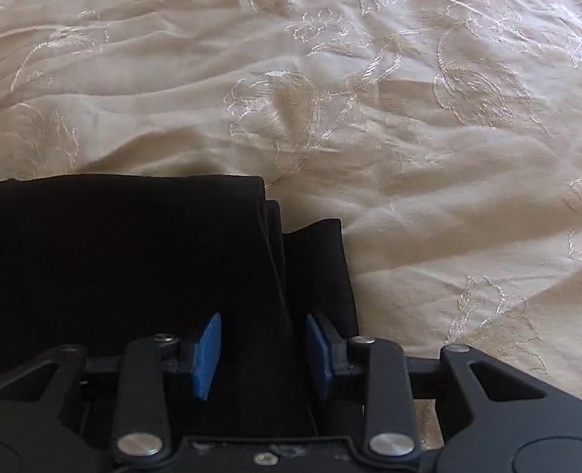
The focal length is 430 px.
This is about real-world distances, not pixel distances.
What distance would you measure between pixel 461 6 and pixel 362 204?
169 millimetres

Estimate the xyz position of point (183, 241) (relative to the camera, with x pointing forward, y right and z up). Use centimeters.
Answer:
(14.0, -3.6, -0.2)

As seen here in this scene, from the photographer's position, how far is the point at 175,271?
0.139 meters

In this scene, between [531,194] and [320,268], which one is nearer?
[320,268]

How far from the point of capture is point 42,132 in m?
0.186

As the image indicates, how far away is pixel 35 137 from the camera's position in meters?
0.185

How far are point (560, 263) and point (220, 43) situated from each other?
19.9 cm

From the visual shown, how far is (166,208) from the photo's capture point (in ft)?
0.463

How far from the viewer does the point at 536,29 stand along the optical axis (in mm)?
230

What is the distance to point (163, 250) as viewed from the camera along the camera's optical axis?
0.458ft

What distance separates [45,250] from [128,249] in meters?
0.034

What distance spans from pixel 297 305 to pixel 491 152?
4.61 inches

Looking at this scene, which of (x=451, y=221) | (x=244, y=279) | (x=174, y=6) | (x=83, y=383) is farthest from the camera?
(x=174, y=6)

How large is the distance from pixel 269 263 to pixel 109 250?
5.5 centimetres

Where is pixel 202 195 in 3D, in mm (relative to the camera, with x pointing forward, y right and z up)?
(142, -29, 14)

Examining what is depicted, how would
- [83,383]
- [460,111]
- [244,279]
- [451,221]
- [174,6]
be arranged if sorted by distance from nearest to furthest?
[83,383] → [244,279] → [451,221] → [460,111] → [174,6]

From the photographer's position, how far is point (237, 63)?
20.6cm

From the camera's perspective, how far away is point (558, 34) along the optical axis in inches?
9.10

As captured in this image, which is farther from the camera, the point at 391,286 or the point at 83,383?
the point at 391,286

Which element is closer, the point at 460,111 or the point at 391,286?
the point at 391,286

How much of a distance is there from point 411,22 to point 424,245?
0.144m

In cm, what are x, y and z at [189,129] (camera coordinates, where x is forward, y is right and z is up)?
(18.3, -4.4, 4.7)

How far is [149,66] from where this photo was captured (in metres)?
0.206
